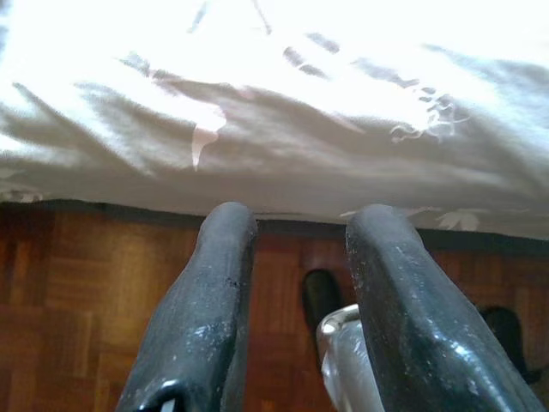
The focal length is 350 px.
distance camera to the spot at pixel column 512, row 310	65 centimeters
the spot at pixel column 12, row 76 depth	23 centimeters
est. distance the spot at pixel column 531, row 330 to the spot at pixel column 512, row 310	5 centimeters
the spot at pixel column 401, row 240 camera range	7 centimeters
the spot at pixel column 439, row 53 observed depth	21 centimeters
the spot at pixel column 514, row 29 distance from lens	21 centimeters
